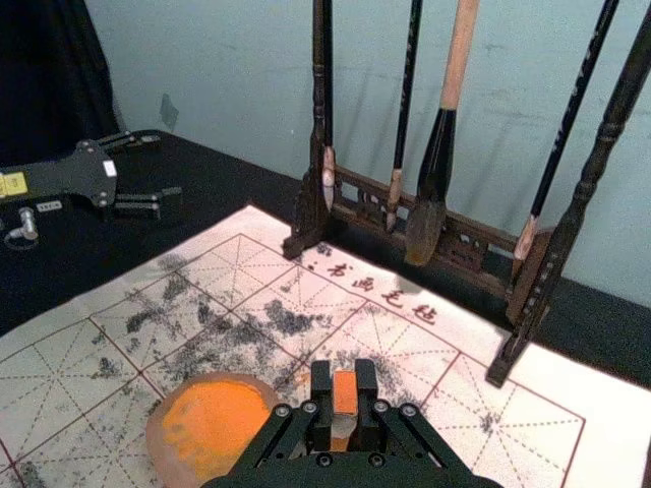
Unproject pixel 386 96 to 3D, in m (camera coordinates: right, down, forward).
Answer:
(0.075, -0.177, 0.477)

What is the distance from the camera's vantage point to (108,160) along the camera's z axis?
14.77 inches

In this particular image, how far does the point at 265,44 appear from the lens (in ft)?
1.828

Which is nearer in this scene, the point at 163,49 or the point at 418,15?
the point at 418,15

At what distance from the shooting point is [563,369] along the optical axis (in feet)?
1.101

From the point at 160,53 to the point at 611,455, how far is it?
2.731 ft

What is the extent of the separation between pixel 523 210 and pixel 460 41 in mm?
234

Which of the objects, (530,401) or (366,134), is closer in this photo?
(530,401)

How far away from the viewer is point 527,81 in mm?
377

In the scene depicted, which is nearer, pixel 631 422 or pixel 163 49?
pixel 631 422

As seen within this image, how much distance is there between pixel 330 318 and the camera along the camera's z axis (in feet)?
1.279

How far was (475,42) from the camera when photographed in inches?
15.32

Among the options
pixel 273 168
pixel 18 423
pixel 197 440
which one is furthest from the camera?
pixel 273 168

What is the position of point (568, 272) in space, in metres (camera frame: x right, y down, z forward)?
(0.264, 0.031, 0.429)

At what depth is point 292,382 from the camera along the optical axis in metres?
0.333

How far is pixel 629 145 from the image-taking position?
346 millimetres

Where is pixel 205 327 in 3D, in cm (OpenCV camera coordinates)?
(-11.2, 8.0, 38.4)

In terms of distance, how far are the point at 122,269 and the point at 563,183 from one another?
479 mm

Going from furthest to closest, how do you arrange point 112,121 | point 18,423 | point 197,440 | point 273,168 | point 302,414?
point 112,121, point 273,168, point 18,423, point 197,440, point 302,414

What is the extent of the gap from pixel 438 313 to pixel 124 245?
0.380 meters

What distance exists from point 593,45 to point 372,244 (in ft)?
0.992

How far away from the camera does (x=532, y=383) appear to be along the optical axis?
0.326m
